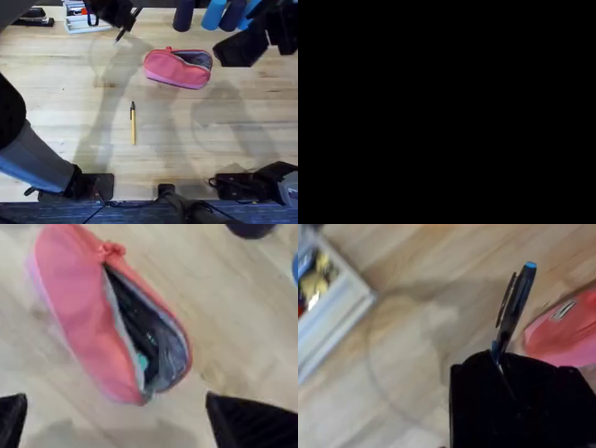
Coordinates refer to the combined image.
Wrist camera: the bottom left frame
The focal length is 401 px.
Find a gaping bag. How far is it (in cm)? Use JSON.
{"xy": [85, 310], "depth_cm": 42.4}
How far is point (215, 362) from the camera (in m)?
0.51
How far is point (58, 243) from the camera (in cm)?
41.8
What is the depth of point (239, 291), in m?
0.52
